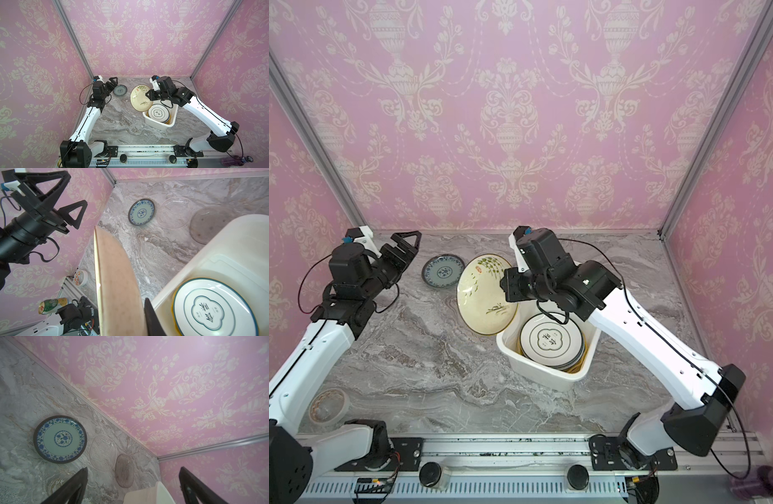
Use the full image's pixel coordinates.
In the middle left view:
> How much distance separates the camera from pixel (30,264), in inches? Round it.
19 in
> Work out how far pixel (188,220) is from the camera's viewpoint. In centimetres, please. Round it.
40 cm
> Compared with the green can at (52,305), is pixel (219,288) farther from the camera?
no
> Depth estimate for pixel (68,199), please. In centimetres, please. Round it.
54 cm
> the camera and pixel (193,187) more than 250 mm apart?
yes
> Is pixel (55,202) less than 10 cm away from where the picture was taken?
no
